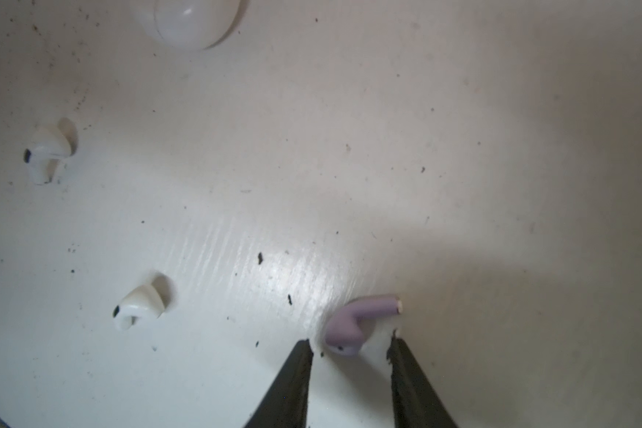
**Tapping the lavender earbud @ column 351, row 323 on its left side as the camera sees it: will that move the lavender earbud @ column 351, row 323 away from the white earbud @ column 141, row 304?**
yes

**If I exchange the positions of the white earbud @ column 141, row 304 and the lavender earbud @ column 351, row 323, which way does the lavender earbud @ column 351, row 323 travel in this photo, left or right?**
left

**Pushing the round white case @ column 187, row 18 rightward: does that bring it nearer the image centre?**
yes

